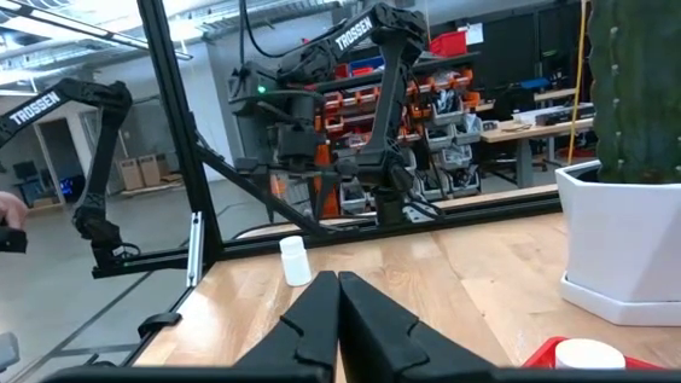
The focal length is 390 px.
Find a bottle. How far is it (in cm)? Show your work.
Location: (292, 248)
Opposite edges: (290, 237), (300, 286)
Span in pixels = sqrt((300 - 290)**2 + (286 - 237)**2) = 50 px
True span ~ 7.8 cm
Distance = focal length * true span / span in pixels = 390 * 7.8 / 50 = 60.8 cm
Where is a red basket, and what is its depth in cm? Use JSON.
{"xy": [542, 358], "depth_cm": 28.1}
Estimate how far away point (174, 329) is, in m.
0.549
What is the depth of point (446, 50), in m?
2.149
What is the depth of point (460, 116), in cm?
202.7
